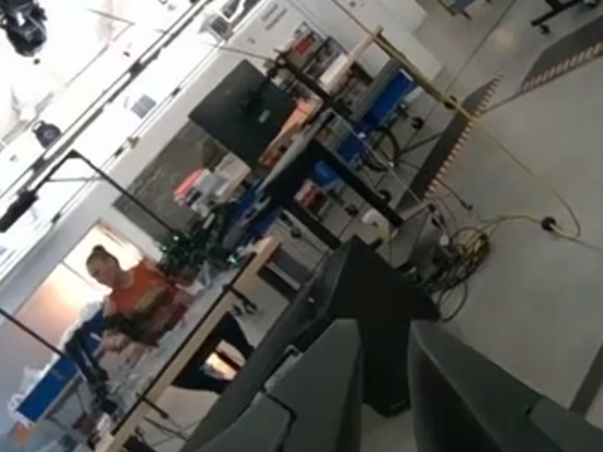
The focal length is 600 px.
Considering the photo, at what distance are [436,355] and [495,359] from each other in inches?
91.80

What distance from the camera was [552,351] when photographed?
2.010 meters

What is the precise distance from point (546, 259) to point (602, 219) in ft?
0.889

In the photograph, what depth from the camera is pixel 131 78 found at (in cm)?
454.9

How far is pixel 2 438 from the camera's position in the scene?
3891 mm

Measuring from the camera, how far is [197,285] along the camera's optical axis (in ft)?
10.644

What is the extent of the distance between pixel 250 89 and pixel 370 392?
177.4 centimetres

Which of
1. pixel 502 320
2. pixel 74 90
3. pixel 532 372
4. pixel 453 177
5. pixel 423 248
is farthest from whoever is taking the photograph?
pixel 74 90

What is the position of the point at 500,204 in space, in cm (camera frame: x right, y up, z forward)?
(105.5, 11.1, 310.0)

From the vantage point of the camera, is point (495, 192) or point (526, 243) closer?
point (526, 243)

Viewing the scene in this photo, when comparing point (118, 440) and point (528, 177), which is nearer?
point (118, 440)

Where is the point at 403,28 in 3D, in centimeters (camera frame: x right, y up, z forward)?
(90.1, 173.5, 522.9)

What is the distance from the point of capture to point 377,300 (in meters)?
2.669

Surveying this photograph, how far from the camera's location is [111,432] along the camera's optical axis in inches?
101.43

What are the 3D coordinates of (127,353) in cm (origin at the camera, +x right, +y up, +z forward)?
(-91.3, -67.6, 316.9)

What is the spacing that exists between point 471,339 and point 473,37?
150.49 inches

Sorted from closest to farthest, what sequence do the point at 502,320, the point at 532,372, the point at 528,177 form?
the point at 532,372 → the point at 502,320 → the point at 528,177

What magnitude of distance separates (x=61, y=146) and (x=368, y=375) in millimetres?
2926

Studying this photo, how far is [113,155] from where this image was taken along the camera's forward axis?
4408 millimetres

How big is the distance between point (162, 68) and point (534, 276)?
10.972 feet

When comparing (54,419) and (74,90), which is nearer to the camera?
(54,419)

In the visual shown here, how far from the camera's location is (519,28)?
4.923m

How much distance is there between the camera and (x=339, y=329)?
0.099 meters
